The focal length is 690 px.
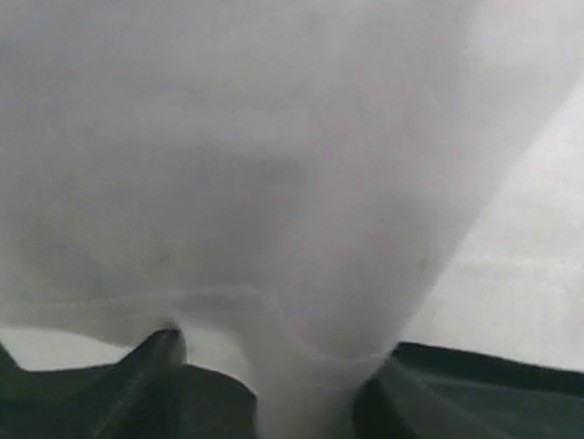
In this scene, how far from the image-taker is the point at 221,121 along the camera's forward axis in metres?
0.110

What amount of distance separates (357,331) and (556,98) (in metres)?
0.055

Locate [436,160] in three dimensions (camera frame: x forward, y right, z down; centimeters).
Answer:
(11.4, 2.4, -1.0)

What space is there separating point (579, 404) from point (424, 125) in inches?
3.91

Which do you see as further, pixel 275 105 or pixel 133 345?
pixel 133 345

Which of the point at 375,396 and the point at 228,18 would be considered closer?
the point at 228,18

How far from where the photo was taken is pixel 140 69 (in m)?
0.104

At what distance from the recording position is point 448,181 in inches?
4.60

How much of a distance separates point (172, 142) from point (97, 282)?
0.035m

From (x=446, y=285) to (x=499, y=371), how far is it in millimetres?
40

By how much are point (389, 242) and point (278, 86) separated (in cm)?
3.6

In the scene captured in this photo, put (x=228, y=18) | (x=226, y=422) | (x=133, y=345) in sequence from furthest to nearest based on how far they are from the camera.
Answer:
(x=226, y=422) > (x=133, y=345) > (x=228, y=18)

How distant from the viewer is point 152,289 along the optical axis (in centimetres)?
13.1

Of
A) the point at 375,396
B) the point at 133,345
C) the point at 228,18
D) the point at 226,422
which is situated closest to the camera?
the point at 228,18

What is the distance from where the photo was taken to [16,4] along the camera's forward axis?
0.318 ft

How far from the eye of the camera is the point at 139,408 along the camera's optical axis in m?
0.110

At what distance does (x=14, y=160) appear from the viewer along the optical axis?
0.374 ft

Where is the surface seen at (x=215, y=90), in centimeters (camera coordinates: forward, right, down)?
(10.6, -1.2, -2.0)

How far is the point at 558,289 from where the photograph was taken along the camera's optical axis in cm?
13.4

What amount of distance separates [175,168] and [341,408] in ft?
0.212

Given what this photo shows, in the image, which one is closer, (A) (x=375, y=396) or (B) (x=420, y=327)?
(A) (x=375, y=396)

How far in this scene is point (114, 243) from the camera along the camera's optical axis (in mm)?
124

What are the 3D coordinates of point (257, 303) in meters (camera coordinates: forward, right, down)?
(0.133, -0.007, 0.016)
